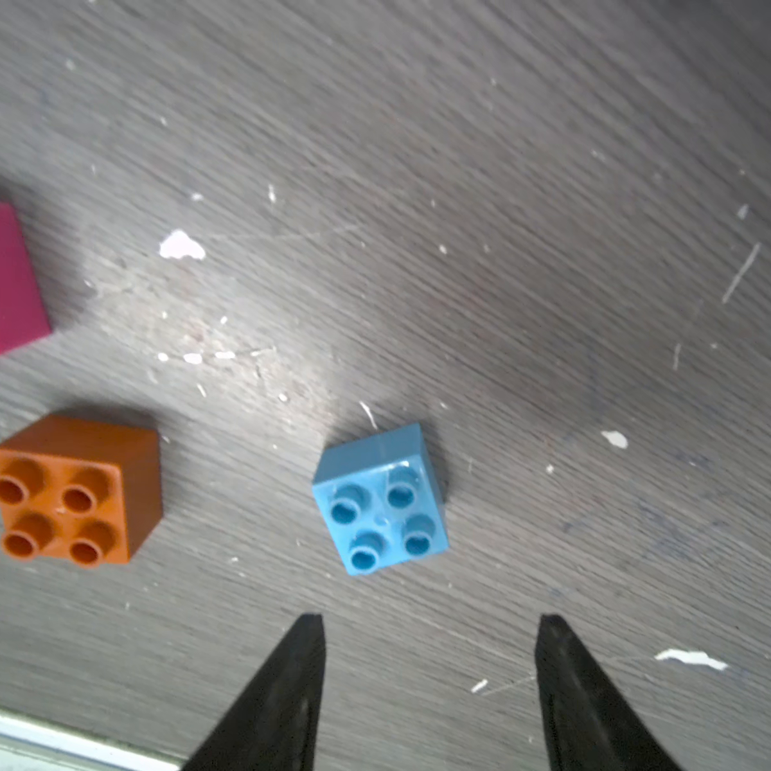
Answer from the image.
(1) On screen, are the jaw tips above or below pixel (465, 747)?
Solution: above
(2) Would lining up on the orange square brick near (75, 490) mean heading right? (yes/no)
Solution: no
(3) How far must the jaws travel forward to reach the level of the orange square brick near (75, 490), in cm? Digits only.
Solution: 2.7
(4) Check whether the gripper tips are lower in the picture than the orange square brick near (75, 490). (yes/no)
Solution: yes
